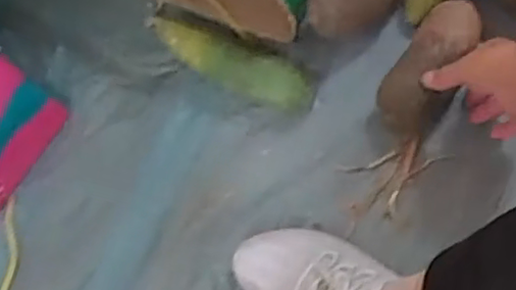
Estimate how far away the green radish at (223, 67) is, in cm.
68.8
